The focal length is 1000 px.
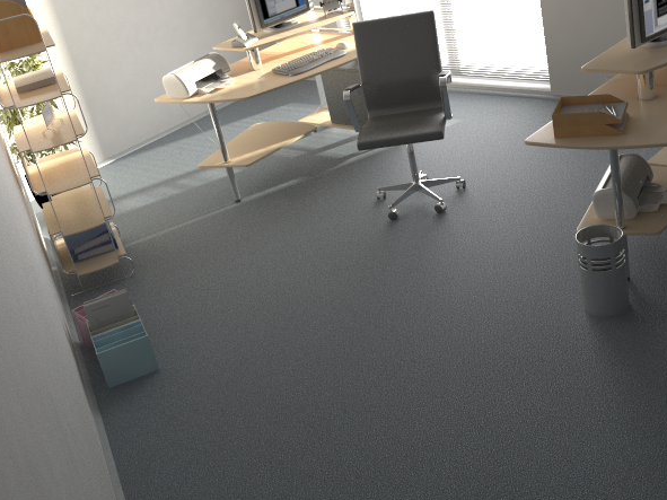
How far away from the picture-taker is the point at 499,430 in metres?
3.88

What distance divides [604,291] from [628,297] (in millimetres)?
147

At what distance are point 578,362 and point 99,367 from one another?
233 cm

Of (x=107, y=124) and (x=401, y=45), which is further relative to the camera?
(x=107, y=124)

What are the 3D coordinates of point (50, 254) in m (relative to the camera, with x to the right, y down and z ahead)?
(-1.75, 0.03, 6.35)

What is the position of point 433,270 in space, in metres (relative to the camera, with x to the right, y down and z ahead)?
(0.52, 0.11, 5.16)

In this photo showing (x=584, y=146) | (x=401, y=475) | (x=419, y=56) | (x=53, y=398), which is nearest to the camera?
(x=53, y=398)

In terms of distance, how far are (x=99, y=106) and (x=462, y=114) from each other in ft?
8.99

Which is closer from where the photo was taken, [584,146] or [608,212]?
[584,146]

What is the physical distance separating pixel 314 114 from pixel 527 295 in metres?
3.12

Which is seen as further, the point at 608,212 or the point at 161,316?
the point at 161,316

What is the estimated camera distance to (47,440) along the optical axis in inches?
86.3

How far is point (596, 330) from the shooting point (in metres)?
4.35

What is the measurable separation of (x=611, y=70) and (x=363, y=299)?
5.41 ft

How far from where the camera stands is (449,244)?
539 centimetres

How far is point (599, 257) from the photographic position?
4.28 meters

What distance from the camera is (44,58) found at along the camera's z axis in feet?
24.0

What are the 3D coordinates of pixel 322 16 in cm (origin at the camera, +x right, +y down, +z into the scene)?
(-8, -160, 685)

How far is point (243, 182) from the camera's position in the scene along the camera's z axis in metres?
6.86

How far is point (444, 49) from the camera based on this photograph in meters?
7.65

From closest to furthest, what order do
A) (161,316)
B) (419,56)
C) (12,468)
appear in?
1. (12,468)
2. (161,316)
3. (419,56)

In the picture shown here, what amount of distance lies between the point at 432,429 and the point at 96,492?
1.44 m

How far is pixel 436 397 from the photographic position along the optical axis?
4.17m
